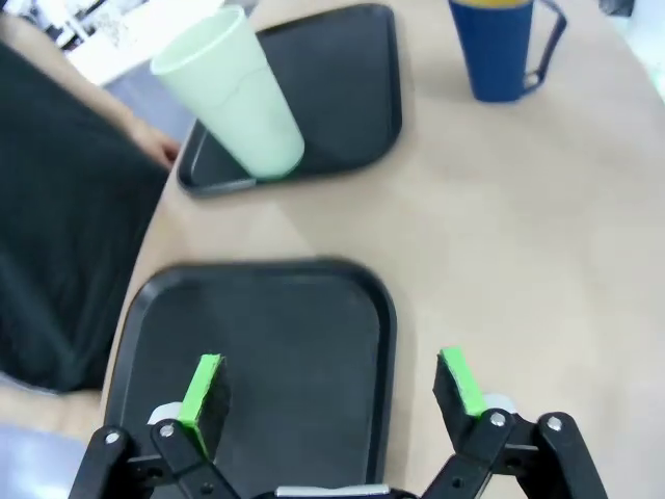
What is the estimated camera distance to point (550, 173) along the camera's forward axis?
27.9 centimetres

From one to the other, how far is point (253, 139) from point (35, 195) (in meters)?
0.244

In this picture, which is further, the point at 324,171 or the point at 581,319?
the point at 324,171

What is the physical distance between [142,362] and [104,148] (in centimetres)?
24.9

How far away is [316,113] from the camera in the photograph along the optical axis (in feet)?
1.311

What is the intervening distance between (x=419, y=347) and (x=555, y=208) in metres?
0.158

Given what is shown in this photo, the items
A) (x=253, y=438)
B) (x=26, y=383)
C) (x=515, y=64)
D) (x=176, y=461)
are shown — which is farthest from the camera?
(x=26, y=383)

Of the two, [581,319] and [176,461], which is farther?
[581,319]

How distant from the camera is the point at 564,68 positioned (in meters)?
0.325

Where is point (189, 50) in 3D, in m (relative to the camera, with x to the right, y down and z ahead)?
(-0.123, -0.178, 0.275)

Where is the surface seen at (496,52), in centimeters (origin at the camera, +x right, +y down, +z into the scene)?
(14.2, -17.6, 27.0)

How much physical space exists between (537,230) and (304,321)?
19.7 centimetres

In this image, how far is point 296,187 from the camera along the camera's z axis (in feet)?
1.182

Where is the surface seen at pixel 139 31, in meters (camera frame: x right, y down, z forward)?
(-0.529, -0.618, 0.808)

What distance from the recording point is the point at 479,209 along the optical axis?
287mm

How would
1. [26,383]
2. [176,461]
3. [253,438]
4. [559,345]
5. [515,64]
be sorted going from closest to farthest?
[176,461]
[559,345]
[253,438]
[515,64]
[26,383]

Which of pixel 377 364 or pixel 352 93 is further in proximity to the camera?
pixel 352 93

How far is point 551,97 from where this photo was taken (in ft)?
1.029

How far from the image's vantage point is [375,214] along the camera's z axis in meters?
0.317

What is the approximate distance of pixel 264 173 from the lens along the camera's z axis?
0.364 m

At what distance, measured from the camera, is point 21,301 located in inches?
11.72

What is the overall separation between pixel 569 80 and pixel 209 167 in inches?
16.56

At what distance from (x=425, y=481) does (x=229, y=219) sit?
0.966 ft
